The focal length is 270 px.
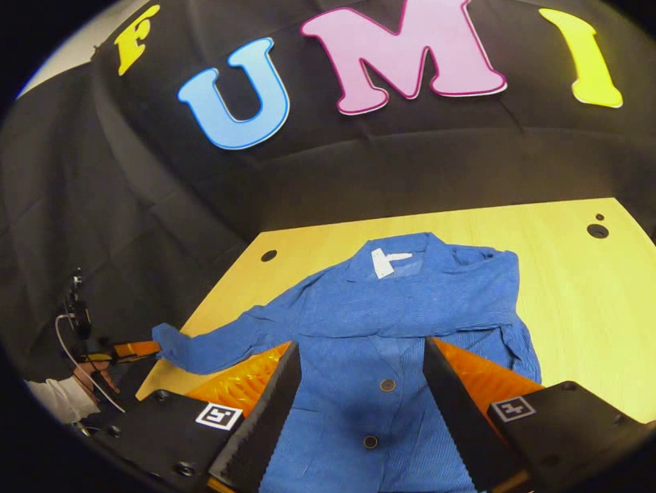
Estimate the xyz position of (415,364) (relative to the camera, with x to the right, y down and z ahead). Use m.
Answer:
(0.119, 0.190, 0.313)

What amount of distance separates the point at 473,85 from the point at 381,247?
461mm

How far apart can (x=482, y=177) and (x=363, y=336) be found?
481mm

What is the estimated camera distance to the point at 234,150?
0.671m

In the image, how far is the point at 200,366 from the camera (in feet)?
1.579

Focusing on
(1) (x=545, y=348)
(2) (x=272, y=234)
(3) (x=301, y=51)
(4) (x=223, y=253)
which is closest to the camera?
(1) (x=545, y=348)

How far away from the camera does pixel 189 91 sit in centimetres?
53.6

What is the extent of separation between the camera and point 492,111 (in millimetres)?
382

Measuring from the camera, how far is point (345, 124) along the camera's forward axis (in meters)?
0.536

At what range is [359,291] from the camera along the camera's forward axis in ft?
1.638

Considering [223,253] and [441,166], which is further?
[223,253]

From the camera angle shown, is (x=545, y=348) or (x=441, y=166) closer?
(x=545, y=348)

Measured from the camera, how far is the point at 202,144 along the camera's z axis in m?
0.677

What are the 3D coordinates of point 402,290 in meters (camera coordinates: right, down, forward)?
(0.134, 0.092, 0.450)

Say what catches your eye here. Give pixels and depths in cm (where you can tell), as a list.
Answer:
- garment (393, 334): 38.2 cm
- bench (604, 303)

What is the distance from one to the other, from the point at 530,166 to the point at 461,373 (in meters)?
0.594

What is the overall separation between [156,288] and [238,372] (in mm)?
1077

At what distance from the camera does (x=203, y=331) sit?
58.9 cm
